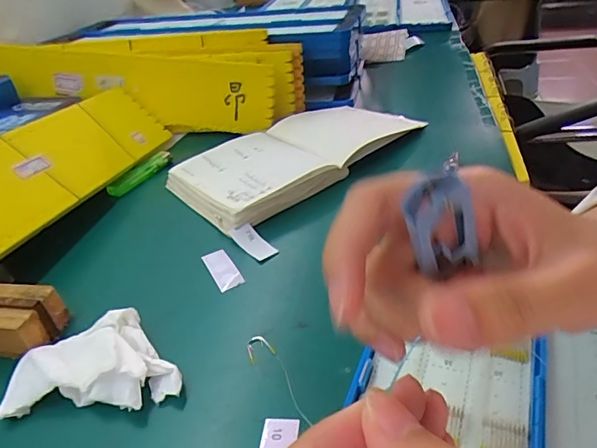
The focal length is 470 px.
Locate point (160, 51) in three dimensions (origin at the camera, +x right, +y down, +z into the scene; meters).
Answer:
(-0.165, -0.207, 0.565)

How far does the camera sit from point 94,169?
1.472ft

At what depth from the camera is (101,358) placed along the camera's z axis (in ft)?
0.903

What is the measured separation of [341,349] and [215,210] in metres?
0.176

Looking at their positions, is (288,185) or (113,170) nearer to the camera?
(288,185)

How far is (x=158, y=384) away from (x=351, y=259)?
186mm

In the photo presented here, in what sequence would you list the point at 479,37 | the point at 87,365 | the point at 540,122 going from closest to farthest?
the point at 87,365
the point at 540,122
the point at 479,37

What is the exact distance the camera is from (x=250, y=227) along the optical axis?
39.0 centimetres

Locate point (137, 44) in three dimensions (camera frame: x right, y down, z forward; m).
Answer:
(-0.205, -0.230, 0.603)

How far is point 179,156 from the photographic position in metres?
0.532

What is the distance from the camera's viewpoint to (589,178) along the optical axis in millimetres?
992

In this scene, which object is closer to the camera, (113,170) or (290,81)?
(113,170)

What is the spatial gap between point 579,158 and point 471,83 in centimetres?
58.5

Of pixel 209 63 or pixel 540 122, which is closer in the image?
pixel 209 63

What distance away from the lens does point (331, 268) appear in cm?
13.7

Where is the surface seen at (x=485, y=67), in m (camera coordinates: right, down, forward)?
(0.243, -0.204, 0.606)

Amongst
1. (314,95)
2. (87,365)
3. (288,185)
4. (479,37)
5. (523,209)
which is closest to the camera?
(523,209)

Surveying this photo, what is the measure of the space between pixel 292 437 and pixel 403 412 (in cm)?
14.7

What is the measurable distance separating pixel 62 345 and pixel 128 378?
0.068m

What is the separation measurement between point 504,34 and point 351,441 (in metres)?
1.893

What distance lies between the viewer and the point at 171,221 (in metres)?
0.447

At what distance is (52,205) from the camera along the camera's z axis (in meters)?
0.392

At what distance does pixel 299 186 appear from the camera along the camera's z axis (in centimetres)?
41.4
